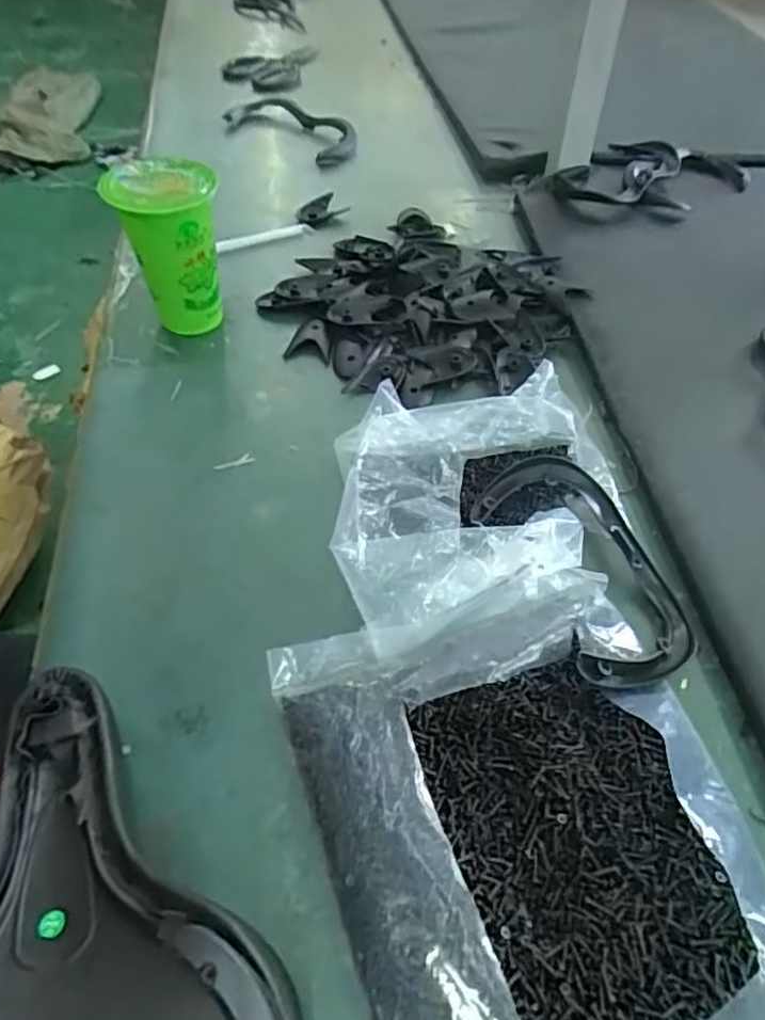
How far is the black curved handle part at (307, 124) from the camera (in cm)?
88.8
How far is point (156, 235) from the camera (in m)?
0.538
